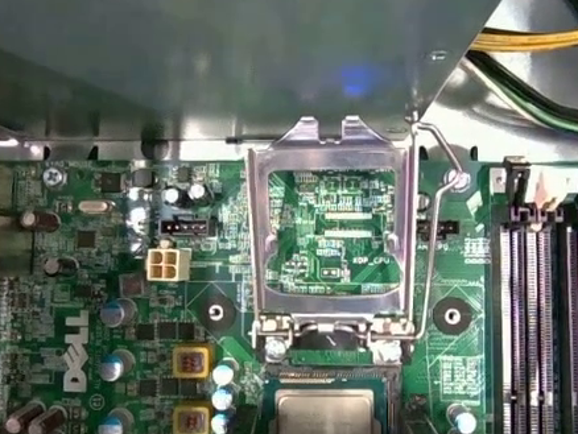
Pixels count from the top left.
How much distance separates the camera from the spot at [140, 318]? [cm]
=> The depth is 17.1 cm.
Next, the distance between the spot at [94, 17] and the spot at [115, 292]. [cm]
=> That's roughly 10.5 cm.
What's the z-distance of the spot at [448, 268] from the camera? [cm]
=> Close to 16.5 cm.
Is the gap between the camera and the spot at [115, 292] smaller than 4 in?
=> Nope
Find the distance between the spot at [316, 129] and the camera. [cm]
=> 14.3 cm from the camera.
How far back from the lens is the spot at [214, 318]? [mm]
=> Looks like 169 mm.
